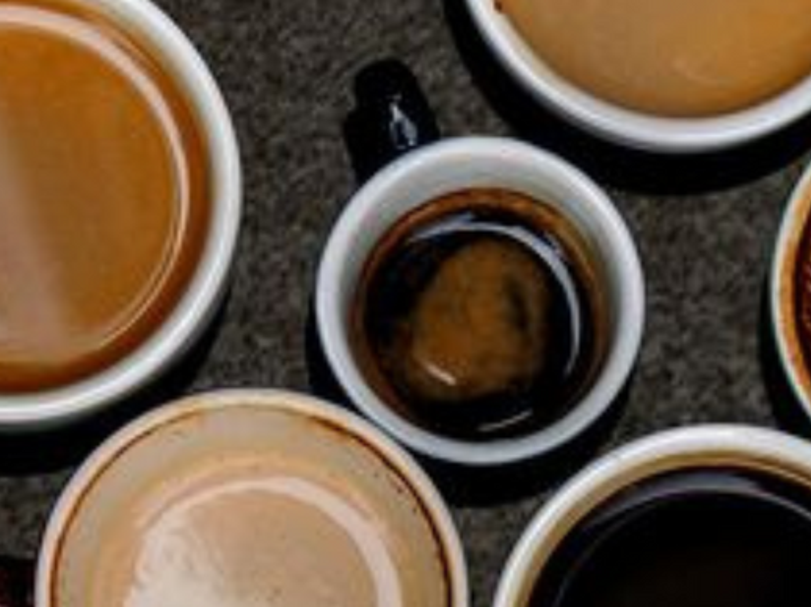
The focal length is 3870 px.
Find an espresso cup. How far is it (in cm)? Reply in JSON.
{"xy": [472, 297], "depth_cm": 76.8}
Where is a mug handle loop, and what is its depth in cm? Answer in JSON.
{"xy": [386, 118], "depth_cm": 74.1}
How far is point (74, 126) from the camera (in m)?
0.755
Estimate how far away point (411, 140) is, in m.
0.743
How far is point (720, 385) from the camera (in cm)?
80.0
